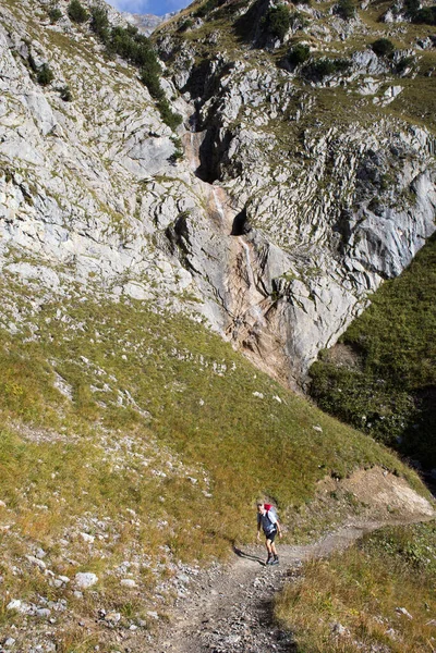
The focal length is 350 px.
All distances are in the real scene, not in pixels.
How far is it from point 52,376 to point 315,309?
30559 mm

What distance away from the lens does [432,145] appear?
5481 cm

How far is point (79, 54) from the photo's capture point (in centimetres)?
5194

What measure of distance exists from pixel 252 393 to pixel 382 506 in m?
11.3

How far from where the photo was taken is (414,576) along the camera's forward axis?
12500 millimetres

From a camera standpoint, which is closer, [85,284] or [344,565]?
[344,565]

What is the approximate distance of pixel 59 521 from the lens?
32.9 feet

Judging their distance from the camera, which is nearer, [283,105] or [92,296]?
[92,296]

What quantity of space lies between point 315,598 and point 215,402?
16776 millimetres

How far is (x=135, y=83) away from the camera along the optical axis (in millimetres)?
56250

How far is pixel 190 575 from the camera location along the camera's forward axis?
418 inches

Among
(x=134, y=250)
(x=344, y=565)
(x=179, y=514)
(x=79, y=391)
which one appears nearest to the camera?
(x=344, y=565)

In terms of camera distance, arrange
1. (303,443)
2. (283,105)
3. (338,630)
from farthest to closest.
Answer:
(283,105) > (303,443) > (338,630)

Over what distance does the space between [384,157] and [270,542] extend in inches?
2250

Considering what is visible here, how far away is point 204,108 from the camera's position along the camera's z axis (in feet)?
211

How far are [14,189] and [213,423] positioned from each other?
25994 millimetres

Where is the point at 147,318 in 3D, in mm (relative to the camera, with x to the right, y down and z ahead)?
(-6088, -708, 30594)

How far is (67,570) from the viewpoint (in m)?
8.26

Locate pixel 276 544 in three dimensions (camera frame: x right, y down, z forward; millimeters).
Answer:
(2486, 9317, 15062)

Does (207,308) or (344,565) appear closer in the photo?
(344,565)

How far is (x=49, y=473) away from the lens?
39.3 ft

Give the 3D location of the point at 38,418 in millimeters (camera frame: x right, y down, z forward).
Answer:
(-7870, 4043, 15508)

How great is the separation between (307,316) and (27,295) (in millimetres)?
28555
